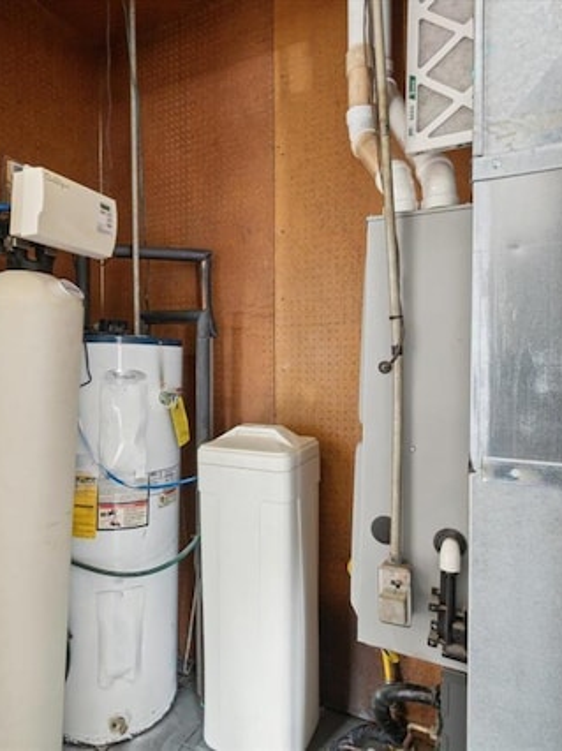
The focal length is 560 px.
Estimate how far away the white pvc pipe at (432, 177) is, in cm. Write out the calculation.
Opposite edges: (430, 153), (441, 207)
Physical size ≈ 14.0 cm
Size in the image = √((441 − 430)² + (207 − 153)²) = 55 px
Depth = focal length × physical size / size in the image = 560 × 14.0 / 55 = 142.5 cm
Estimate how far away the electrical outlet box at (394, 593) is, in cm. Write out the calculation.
Opposite edges: (394, 561), (394, 625)
Physical size ≈ 15.1 cm
Size in the image = 625 − 561 = 64 px
Depth = focal length × physical size / size in the image = 560 × 15.1 / 64 = 132.1 cm
